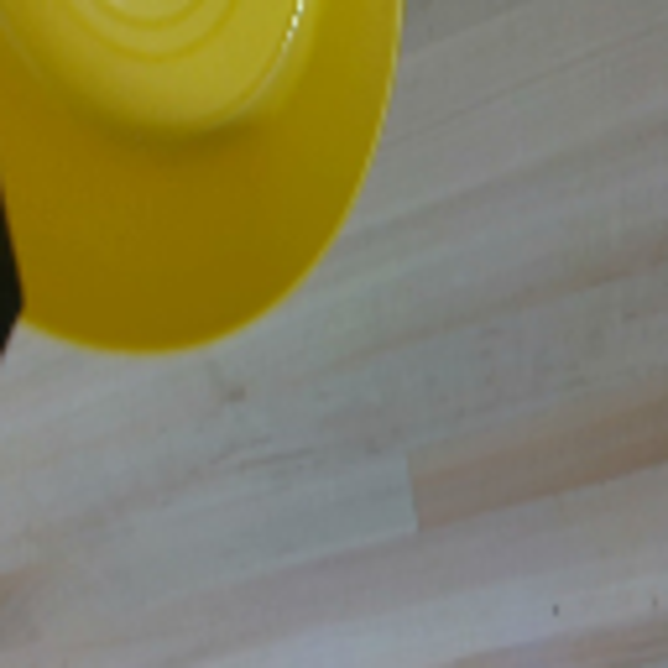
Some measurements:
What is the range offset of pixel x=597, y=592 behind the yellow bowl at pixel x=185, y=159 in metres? I'd say 0.110 metres.
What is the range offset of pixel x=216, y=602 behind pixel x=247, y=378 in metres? I'd say 0.054 metres.
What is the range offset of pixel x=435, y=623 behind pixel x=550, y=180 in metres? I'd say 0.095 metres.
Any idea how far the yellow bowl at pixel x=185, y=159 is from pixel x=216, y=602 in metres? 0.161 metres
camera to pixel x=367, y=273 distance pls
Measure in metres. It's roughly 0.213 metres from the lens.
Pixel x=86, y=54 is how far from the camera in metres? That's 0.175 metres.
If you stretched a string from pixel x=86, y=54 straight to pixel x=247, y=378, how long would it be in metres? Somewhere around 0.094 metres.
